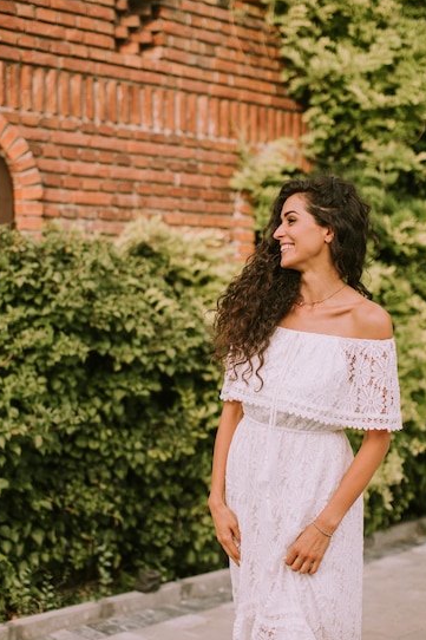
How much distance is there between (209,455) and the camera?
5441 mm

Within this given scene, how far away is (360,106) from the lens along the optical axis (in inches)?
260

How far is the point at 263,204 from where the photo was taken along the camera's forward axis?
6.47 m

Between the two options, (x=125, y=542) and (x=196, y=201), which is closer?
(x=125, y=542)

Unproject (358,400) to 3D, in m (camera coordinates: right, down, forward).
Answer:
(0.46, 0.26, 2.83)

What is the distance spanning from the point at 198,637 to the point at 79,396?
4.59 ft

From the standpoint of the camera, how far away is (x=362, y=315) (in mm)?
2856

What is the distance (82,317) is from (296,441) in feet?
6.89

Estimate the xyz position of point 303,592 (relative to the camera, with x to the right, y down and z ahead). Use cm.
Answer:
(28, 85, 281)

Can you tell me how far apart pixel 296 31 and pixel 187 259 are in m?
2.18

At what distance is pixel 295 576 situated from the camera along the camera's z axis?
281cm

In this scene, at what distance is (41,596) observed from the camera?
4655 millimetres

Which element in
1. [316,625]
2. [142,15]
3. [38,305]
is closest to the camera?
[316,625]

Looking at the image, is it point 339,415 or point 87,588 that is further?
point 87,588

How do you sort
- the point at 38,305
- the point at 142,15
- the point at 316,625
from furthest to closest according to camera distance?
1. the point at 142,15
2. the point at 38,305
3. the point at 316,625

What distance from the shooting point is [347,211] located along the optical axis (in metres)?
2.93

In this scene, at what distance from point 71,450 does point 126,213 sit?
1.70m

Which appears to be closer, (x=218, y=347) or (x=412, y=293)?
(x=218, y=347)

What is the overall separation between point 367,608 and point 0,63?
147 inches

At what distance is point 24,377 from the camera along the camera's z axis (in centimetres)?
453

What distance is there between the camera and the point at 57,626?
4554 millimetres

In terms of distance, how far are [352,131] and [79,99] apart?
227 centimetres

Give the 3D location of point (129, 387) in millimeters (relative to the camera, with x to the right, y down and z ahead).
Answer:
(-463, 375, 4953)
